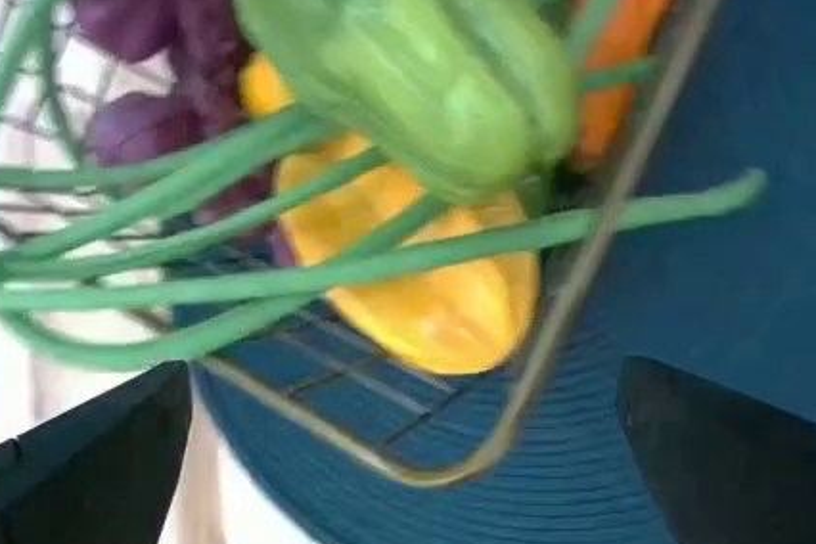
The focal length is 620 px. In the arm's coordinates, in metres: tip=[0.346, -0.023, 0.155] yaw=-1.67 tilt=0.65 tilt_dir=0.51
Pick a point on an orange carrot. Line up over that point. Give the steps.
Orange carrot: pixel (623, 43)
Where the gripper would land: (526, 386)
Gap right in the image ≈ 0.045 m
Gap up in the image ≈ 0.122 m
Image right, in the arm's axes = (cos(yaw), sin(yaw)) = (cos(-1.67), sin(-1.67)) = (-0.099, -0.995)
Image up, in the arm's axes = (-sin(yaw), cos(yaw)) = (0.995, -0.099)
Move = gap right × image right + gap up × image up = 0.045 × (-0.099, -0.995) + 0.122 × (0.995, -0.099) = (0.117, -0.057) m
New position = tip + move = (0.346, -0.023) + (0.117, -0.057) = (0.463, -0.080) m
Distance to move = √(0.117² + (-0.057)²) = 0.130 m
Lined up to begin with (within 0.02 m)? 0.130 ≥ 0.02, so no
